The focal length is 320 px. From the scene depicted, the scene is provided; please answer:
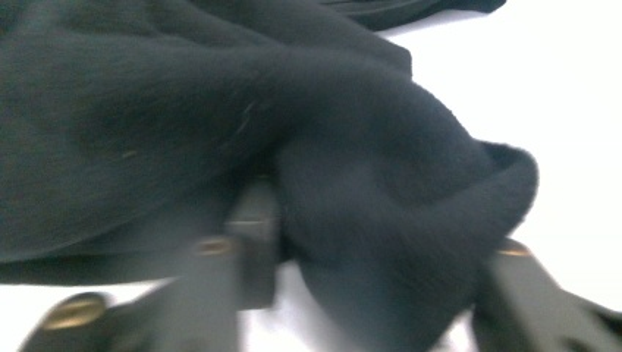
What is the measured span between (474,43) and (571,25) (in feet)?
0.180

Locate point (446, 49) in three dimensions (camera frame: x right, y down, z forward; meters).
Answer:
(0.069, -0.064, 0.161)

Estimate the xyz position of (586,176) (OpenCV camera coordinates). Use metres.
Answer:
(0.107, 0.001, 0.123)

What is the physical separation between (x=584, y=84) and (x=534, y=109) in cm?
3.1

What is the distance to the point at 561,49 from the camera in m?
0.158

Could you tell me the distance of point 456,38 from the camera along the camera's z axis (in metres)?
0.164

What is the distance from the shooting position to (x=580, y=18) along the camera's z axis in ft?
0.555

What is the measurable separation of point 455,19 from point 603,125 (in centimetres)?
8.7

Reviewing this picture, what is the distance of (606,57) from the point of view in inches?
6.08

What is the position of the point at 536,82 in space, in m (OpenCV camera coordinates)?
(0.105, -0.043, 0.147)

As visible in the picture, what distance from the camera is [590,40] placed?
0.161 metres

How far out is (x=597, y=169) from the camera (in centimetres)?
12.4

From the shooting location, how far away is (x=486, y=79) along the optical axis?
0.149 meters

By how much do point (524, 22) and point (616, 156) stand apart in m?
0.085

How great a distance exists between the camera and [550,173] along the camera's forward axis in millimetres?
124

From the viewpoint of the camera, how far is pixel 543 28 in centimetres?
16.6

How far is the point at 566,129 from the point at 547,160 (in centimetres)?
2.1
